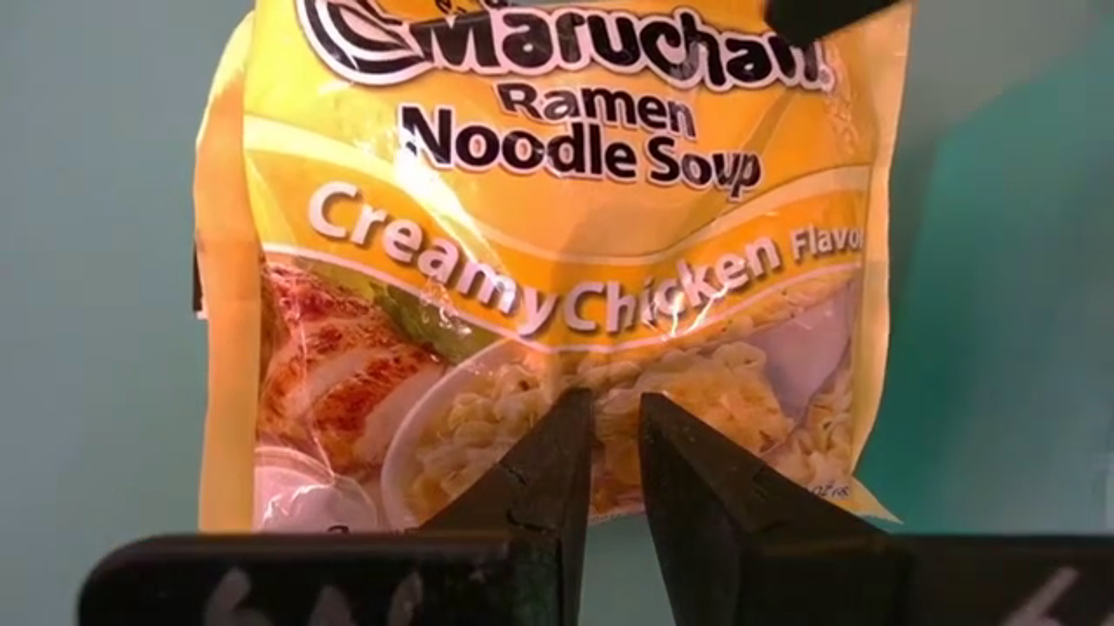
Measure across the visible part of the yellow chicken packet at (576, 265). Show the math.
True size ~ 13.2 cm
Endpoints: (201, 265), (886, 265)
Apparent size = 886 - 201 = 685 px
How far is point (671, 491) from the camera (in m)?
0.08
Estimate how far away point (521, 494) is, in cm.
6.6
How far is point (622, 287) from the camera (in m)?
0.10
